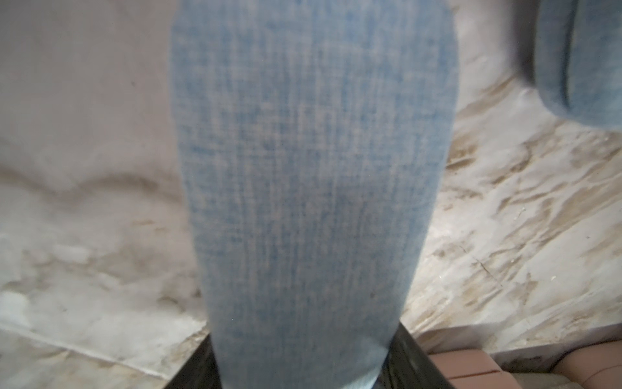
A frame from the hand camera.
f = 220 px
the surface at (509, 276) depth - 4 in.
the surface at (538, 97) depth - 3 in.
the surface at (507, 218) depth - 4 in.
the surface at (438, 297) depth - 4 in.
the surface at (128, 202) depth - 3 in.
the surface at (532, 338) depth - 6 in.
